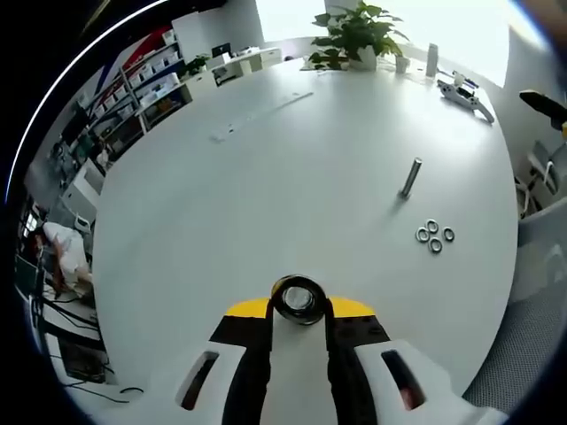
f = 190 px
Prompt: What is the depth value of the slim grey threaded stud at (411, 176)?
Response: 7.5 inches

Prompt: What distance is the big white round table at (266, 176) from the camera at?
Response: 10.9 inches

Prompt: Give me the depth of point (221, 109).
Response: 19.6 inches

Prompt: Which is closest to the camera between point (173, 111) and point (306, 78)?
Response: point (306, 78)

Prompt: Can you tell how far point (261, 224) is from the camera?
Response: 9.0 inches

